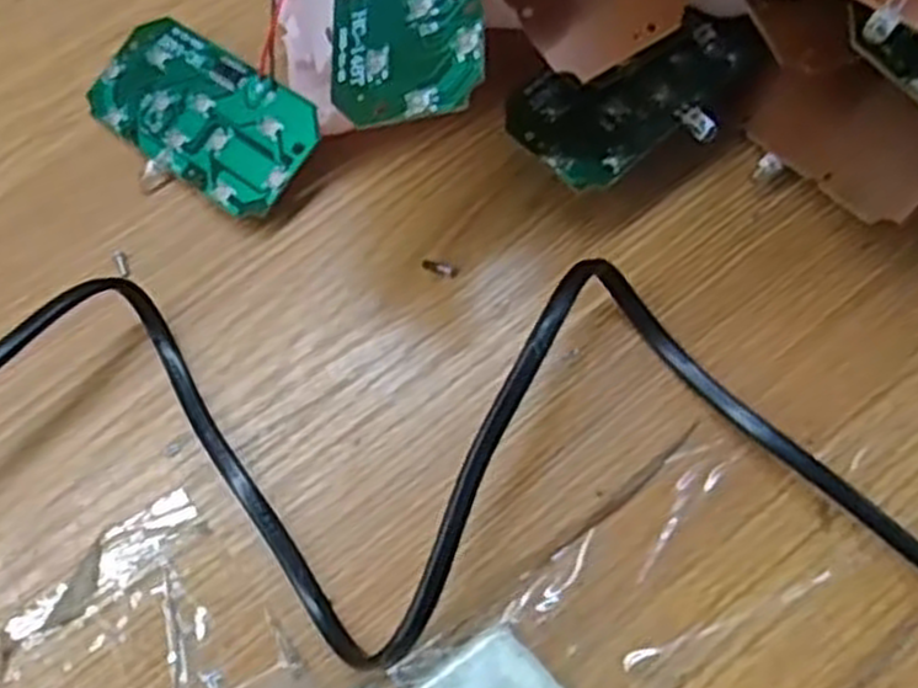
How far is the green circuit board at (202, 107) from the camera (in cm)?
27.8
